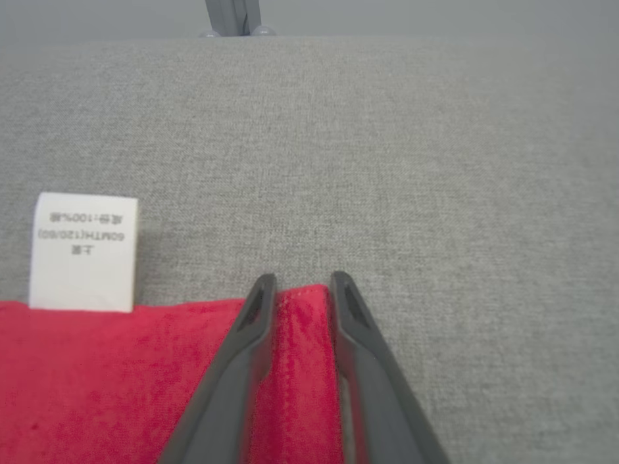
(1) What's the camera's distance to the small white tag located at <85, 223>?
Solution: Around 85 millimetres.
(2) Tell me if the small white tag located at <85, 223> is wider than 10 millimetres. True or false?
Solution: true
